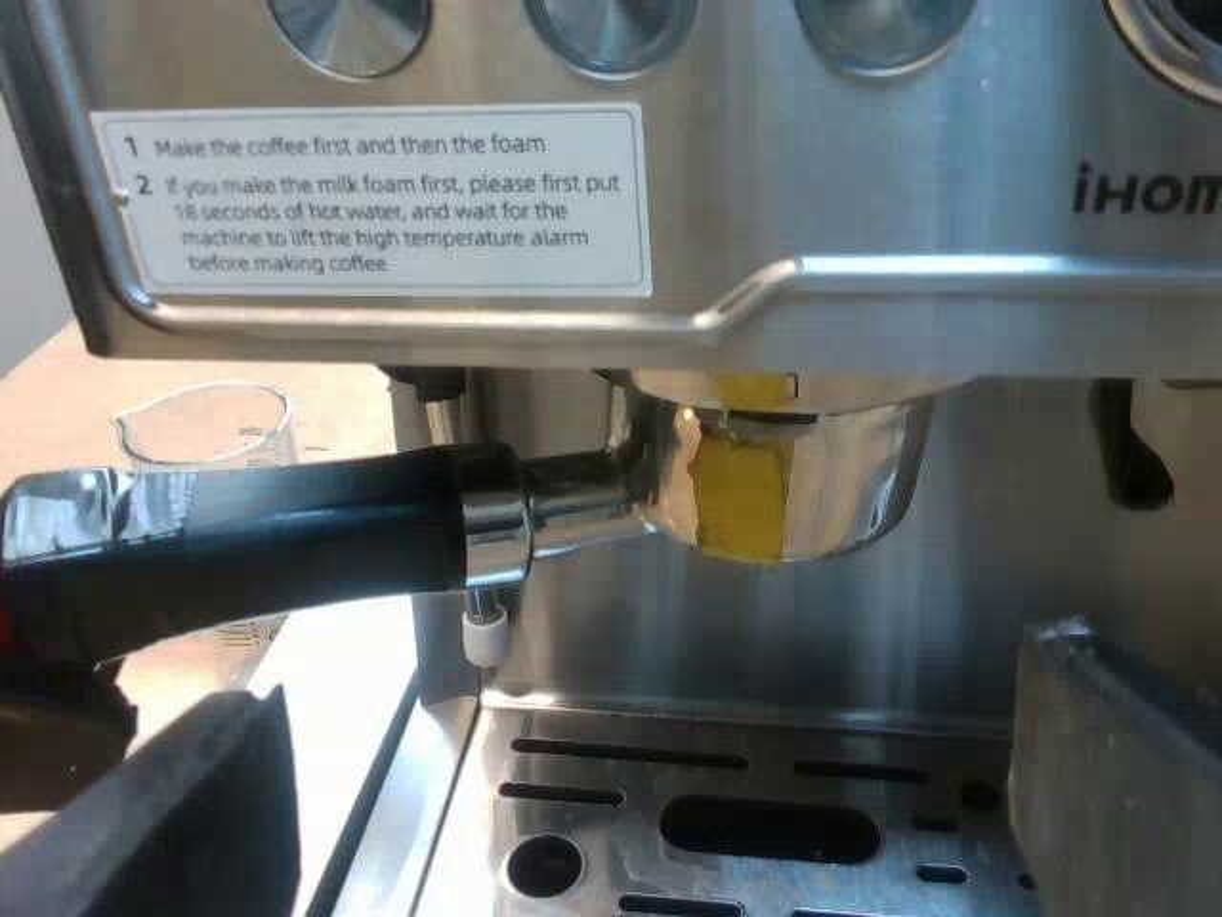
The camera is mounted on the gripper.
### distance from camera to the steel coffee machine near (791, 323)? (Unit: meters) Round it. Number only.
0.15

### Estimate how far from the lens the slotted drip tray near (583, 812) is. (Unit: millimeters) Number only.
305

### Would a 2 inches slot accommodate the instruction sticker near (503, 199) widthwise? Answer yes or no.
Yes.

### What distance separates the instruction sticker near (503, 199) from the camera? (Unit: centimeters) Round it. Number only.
15

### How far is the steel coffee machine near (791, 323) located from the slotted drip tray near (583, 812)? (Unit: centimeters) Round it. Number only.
19

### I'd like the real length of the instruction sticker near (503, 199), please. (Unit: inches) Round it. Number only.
3

